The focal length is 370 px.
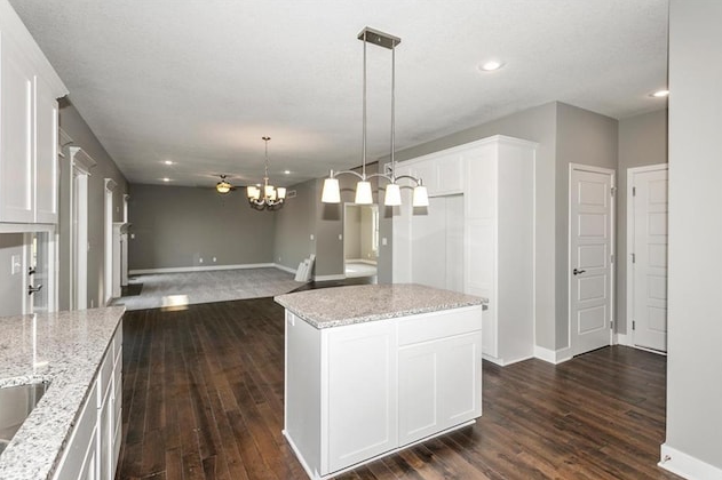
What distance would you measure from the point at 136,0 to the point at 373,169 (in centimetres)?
620

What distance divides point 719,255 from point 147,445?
359cm

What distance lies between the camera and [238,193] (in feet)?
40.0

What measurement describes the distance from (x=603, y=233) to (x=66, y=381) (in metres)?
5.01

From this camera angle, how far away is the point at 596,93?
3.69 metres

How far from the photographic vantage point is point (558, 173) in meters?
3.95

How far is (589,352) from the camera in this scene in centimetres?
427

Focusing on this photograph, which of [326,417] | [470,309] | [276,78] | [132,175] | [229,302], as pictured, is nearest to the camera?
[326,417]

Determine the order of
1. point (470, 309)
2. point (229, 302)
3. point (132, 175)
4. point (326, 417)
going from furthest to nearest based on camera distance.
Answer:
point (132, 175) > point (229, 302) > point (470, 309) > point (326, 417)

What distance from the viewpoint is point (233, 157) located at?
6.84 m

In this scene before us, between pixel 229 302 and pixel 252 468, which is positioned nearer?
pixel 252 468

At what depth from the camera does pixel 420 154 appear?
586cm

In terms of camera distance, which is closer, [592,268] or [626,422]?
[626,422]

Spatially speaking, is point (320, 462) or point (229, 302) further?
point (229, 302)

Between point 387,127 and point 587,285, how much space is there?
121 inches

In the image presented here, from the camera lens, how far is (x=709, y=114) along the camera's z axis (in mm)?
2015

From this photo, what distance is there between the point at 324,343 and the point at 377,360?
15.1 inches

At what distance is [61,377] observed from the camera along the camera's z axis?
136 cm

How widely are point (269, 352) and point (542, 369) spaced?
9.64 ft

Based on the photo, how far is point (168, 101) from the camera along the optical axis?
12.7 ft

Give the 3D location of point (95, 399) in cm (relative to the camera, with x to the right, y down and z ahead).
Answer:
(-108, 65, 153)

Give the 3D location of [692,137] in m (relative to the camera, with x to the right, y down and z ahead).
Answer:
(1.86, -0.57, 2.09)

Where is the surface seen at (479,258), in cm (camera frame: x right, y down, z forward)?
(128, 20, 404)
